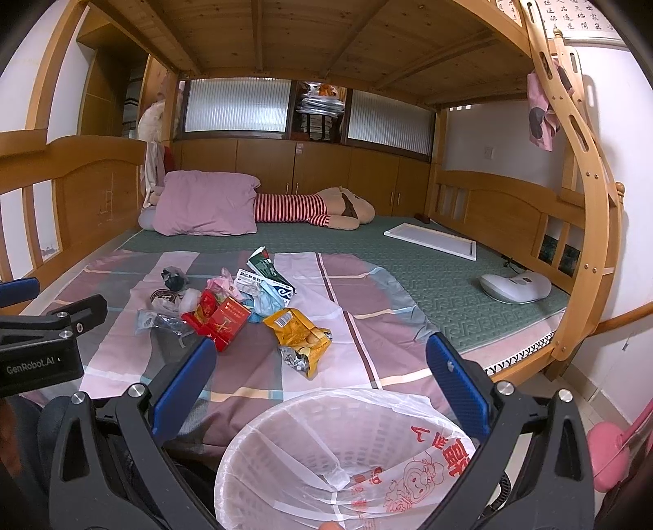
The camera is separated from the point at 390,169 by 5.6 feet.
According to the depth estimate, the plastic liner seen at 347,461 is 1.1 feet from the camera.
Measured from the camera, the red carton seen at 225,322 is 1.4 feet away.
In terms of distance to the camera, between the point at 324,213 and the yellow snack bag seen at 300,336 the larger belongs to the point at 324,213.
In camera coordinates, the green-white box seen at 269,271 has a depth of 1.9 feet.
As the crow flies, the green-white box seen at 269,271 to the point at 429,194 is 5.5 feet.
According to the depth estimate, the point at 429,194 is 6.0 feet from the camera.
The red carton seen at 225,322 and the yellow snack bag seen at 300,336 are 0.5 feet apart.
